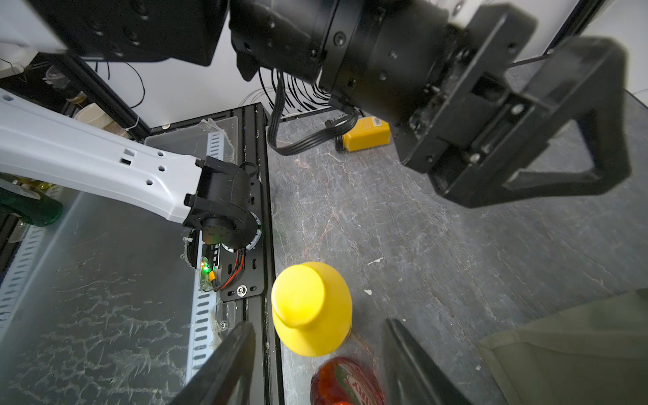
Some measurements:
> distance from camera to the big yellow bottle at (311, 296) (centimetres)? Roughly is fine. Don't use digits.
Eleven centimetres
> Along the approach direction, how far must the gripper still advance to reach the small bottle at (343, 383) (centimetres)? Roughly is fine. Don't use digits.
Four centimetres
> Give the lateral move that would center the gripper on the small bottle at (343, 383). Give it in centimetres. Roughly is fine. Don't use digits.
Right: two centimetres
